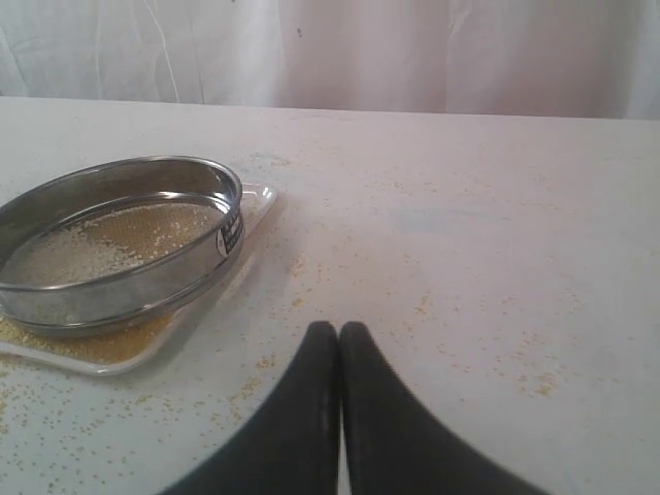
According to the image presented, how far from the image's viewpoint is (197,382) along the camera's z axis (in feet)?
1.076

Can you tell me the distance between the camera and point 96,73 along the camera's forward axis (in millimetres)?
900

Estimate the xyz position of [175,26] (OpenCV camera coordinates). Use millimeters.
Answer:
(-242, -318, 812)

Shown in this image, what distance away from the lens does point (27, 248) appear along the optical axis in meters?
0.440

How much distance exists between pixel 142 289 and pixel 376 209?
0.788 ft

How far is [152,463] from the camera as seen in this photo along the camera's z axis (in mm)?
281

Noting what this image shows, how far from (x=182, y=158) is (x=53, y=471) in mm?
287

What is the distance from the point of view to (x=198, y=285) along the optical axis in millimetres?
379

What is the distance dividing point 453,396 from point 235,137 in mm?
463

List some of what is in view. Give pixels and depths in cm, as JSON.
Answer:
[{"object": "sieve", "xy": [114, 242], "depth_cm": 45.0}]

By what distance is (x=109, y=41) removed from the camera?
2.825 ft

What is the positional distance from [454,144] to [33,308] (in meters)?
0.472

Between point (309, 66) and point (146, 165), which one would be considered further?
point (309, 66)

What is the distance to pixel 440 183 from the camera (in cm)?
53.8

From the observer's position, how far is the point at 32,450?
29.2 centimetres

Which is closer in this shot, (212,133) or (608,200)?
(608,200)

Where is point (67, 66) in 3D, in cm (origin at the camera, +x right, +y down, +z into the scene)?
(-46.4, -28.5, 91.1)

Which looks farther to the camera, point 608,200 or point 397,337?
point 608,200
